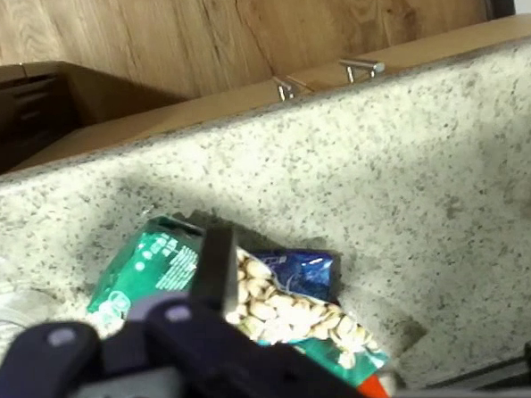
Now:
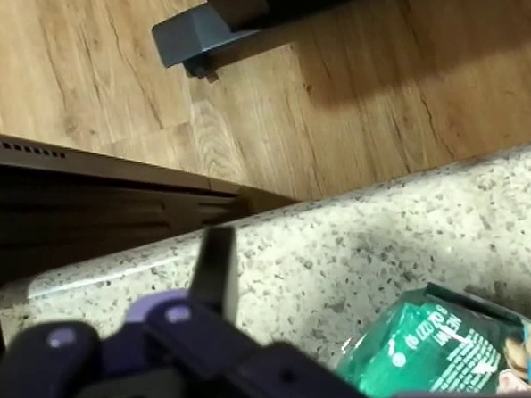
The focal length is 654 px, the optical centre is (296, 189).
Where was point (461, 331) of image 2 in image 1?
[178, 247]
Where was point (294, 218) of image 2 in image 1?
[75, 168]
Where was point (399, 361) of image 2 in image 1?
[139, 267]
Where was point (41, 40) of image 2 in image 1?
out of view
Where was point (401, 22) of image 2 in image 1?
out of view
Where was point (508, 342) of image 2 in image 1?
hidden
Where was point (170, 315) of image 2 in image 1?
on the gripper
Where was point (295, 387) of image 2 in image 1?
on the gripper
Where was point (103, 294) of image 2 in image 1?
out of view
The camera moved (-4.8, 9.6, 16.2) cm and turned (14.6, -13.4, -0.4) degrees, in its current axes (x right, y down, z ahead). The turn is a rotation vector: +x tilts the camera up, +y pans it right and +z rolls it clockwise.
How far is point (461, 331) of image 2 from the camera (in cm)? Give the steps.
In image 1: (178, 247)
Lens distortion: small
Without the rotation = (178, 247) rotated by (-14.6, 13.4, 0.4) degrees = (330, 421)
Parallax in x = 330 - 461 = -131 px
Pixels from centre = 330 - 296 = 34 px
Depth = (focal length * move right - pixels from centre * move ahead) / parallax = (654 * (-4.8) - 34 * 16.2) / (-131) = (-3139.2 - 550.8) / (-131) = -3690 / (-131) = 28.2 cm
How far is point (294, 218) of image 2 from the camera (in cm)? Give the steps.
In image 1: (75, 168)
Lens distortion: small
Without the rotation = (75, 168) rotated by (-14.6, 13.4, 0.4) degrees = (233, 334)
Parallax in y = 334 - 218 = 116 px
Pixels from centre = 334 - 189 = 145 px
Depth = (focal length * move down - pixels from centre * move ahead) / parallax = (654 * 9.6 - 145 * 16.2) / 116 = (6278.4 - 2349) / 116 = 3929.4 / 116 = 33.9 cm
